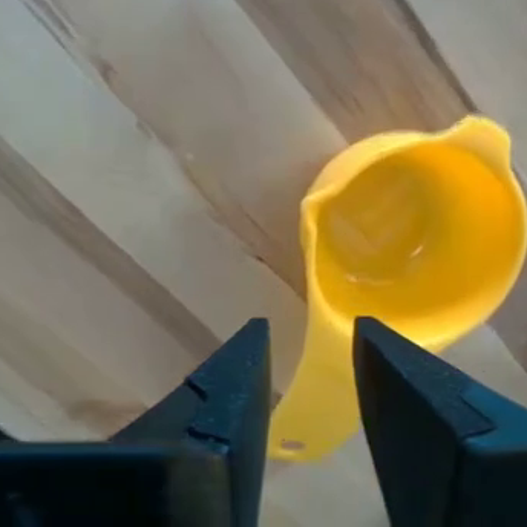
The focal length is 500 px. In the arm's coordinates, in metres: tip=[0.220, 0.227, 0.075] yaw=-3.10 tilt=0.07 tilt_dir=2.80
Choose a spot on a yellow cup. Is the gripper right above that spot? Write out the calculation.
Yellow cup: pixel (422, 259)
Going straight down, the gripper lands at: (283, 216)
Error right in the picture ≈ 0.054 m
Error up in the picture ≈ -0.017 m
Picture right, in the arm's axes = (cos(yaw), sin(yaw)) = (cos(-3.10), sin(-3.10)) = (-0.999, -0.042)
Picture up, in the arm's axes = (-sin(yaw), cos(yaw)) = (0.042, -0.999)
Move = error right × picture right + error up × picture up = 0.054 × (-0.999, -0.042) + (-0.017) × (0.042, -0.999) = (-0.055, 0.015) m
Target = tip + move = (0.220, 0.227) + (-0.055, 0.015) = (0.165, 0.242) m
Distance to move = √((-0.055)² + 0.015²) = 0.057 m
Lined up (within 0.02 m)? 0.057 ≥ 0.02, so no
